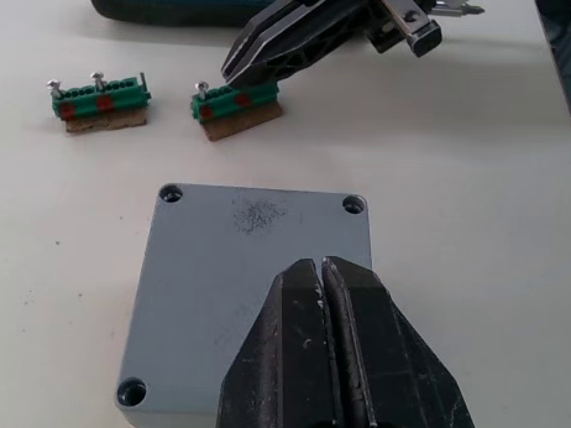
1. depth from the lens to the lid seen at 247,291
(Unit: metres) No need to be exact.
about 0.14 m
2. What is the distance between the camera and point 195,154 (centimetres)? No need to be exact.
about 25 cm
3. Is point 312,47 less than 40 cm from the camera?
yes
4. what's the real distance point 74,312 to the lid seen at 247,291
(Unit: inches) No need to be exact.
about 4 in
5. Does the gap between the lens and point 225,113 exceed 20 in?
no
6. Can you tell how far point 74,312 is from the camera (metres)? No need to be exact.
about 0.20 m
